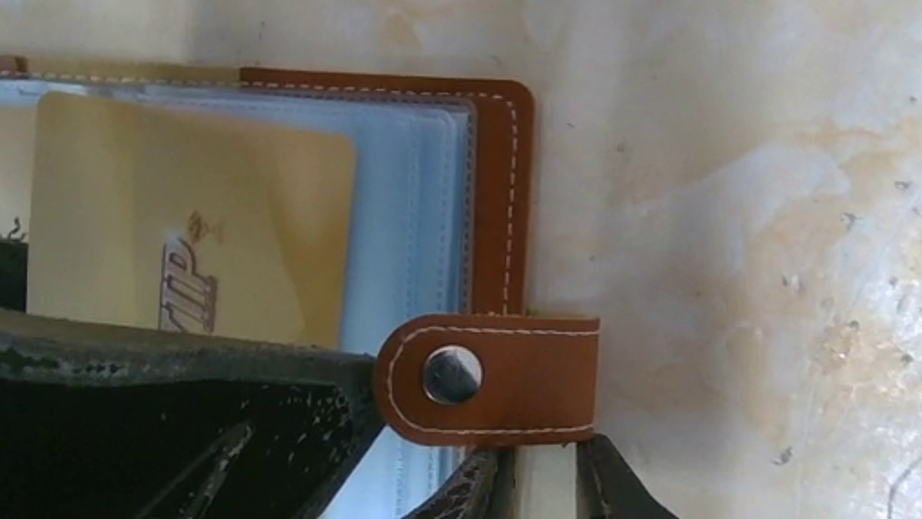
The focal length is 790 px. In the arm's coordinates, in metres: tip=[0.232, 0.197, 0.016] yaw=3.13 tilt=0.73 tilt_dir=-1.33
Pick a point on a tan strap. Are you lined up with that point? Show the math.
Tan strap: pixel (525, 407)
Where the gripper would land if it went straight down: (551, 439)
Offset right in the picture ≈ 0.002 m
Offset up in the picture ≈ 0.012 m
Picture right, in the arm's axes = (cos(yaw), sin(yaw)) = (cos(3.13), sin(3.13)) = (-1.000, 0.012)
Picture up, in the arm's axes = (-sin(yaw), cos(yaw)) = (-0.012, -1.000)
Move = offset right × picture right + offset up × picture up = 0.002 × (-1.000, 0.012) + 0.012 × (-0.012, -1.000) = (-0.002, -0.012) m
Goal = tip + move = (0.232, 0.197) + (-0.002, -0.012) = (0.230, 0.185) m
Length of the move = √((-0.002)² + (-0.012)²) = 0.012 m
Lined up (within 0.02 m)? 0.012 < 0.02, so yes
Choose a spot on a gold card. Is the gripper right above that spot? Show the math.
Gold card: pixel (189, 202)
Where the gripper would land if it went straight down: (551, 439)
Offset right in the picture ≈ -0.061 m
Offset up in the picture ≈ 0.045 m
Picture right, in the arm's axes = (cos(yaw), sin(yaw)) = (cos(3.13), sin(3.13)) = (-1.000, 0.012)
Picture up, in the arm's axes = (-sin(yaw), cos(yaw)) = (-0.012, -1.000)
Move = offset right × picture right + offset up × picture up = -0.061 × (-1.000, 0.012) + 0.045 × (-0.012, -1.000) = (0.060, -0.046) m
Goal = tip + move = (0.232, 0.197) + (0.060, -0.046) = (0.292, 0.151) m
Length of the move = √(0.060² + (-0.046)²) = 0.076 m
Lined up (within 0.02 m)? 0.076 ≥ 0.02, so no
